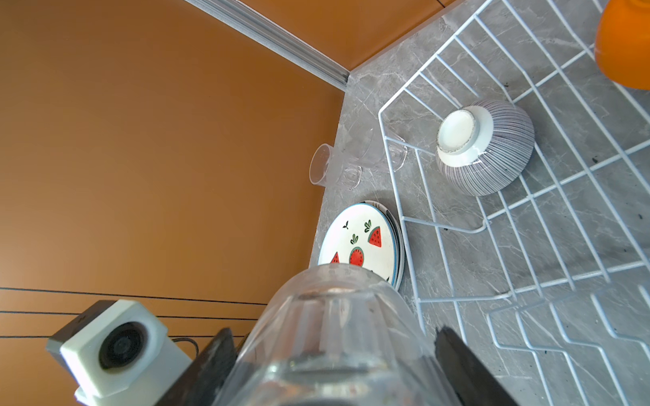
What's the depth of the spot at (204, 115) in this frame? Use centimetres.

62.1

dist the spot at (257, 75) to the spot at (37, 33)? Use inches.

15.4

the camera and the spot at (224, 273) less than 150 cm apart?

Yep

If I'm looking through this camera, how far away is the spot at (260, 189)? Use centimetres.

68.7

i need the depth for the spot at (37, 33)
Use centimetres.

48.7

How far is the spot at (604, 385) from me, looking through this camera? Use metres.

0.221

